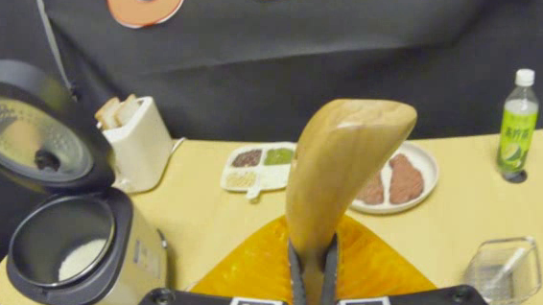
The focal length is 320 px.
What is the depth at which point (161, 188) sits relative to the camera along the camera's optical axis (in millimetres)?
677

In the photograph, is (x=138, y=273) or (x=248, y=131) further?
(x=248, y=131)

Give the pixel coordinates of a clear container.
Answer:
(504, 269)

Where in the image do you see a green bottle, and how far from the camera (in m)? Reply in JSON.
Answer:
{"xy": [518, 126], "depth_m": 0.377}

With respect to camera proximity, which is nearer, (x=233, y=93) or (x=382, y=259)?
(x=382, y=259)

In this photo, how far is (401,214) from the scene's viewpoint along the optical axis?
0.469 metres

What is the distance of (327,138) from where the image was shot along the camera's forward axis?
0.291ft

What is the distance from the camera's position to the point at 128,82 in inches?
34.18

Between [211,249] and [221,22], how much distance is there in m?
0.593

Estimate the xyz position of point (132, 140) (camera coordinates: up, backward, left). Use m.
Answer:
(0.016, -0.594, 0.288)

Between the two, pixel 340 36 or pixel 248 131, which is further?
pixel 248 131

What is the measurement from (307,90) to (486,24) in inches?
19.18

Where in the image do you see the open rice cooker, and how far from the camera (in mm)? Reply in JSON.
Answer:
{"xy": [84, 249], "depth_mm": 414}

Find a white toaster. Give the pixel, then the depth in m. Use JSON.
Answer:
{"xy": [138, 140], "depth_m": 0.615}

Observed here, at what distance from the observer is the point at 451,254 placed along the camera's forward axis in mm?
369

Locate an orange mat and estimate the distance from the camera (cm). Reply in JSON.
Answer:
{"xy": [268, 264], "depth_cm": 10.7}

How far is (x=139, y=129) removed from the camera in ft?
2.037

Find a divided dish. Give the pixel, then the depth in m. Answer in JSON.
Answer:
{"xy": [258, 165], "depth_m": 0.664}

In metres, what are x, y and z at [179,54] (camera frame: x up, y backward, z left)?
(0.295, -0.781, 0.260)

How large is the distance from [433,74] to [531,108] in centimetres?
31.4

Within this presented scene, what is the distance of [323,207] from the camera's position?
102 millimetres

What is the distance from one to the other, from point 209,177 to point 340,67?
422 mm

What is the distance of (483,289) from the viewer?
11.27 inches
